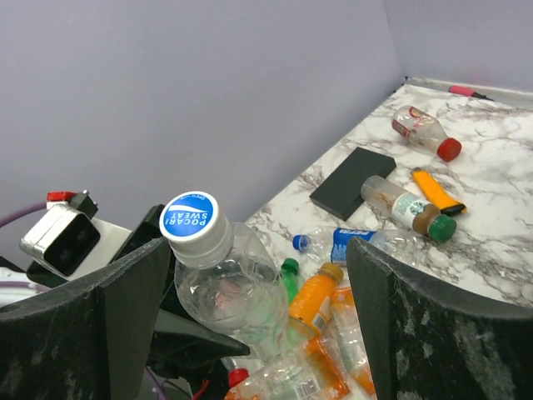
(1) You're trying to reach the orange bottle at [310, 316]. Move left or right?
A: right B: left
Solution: A: right
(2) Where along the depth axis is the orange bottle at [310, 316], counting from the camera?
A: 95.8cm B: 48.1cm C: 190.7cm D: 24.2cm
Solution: B: 48.1cm
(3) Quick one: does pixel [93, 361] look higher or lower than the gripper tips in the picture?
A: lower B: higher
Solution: A: lower
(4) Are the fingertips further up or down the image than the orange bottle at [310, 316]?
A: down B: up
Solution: B: up
